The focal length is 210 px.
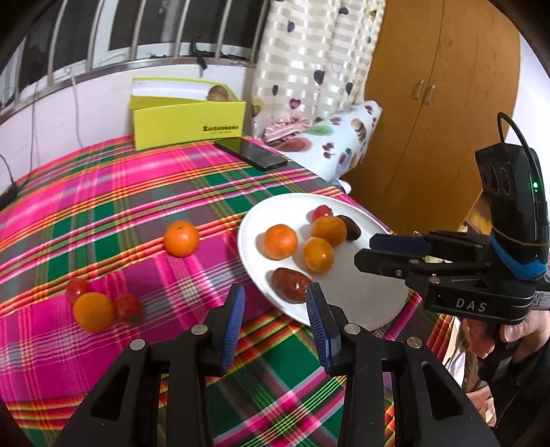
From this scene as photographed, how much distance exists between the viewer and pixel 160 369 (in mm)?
62

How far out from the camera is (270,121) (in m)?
0.707

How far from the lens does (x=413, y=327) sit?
7.04 inches

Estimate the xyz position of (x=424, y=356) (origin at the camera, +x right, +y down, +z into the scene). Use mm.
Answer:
(56, 46, 54)

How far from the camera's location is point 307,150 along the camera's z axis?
1.725 feet

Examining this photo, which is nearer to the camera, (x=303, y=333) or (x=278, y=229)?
(x=303, y=333)

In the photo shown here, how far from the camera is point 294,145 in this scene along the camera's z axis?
540mm

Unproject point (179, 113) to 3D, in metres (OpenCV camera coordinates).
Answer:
(-0.205, -0.258, 0.370)

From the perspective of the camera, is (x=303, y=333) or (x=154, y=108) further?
(x=154, y=108)

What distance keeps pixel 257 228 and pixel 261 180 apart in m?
0.139

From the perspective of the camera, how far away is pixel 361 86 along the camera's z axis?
2.486ft

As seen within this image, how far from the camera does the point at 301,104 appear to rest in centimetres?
71.4

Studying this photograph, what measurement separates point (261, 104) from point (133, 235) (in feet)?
2.030

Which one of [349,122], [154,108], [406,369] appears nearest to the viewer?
[406,369]

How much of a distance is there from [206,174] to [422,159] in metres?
0.868

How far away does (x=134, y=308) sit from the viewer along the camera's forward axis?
5.19 inches

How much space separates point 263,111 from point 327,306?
0.723 meters

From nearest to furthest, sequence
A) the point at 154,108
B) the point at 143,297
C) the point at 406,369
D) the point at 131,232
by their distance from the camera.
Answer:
the point at 406,369
the point at 143,297
the point at 131,232
the point at 154,108

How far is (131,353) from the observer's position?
57 mm

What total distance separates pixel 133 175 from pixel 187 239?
21.9cm

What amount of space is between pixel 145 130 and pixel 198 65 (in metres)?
0.331

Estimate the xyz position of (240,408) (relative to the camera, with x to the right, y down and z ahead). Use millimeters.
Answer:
(-24, 124, 111)

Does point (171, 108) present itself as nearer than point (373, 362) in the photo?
No
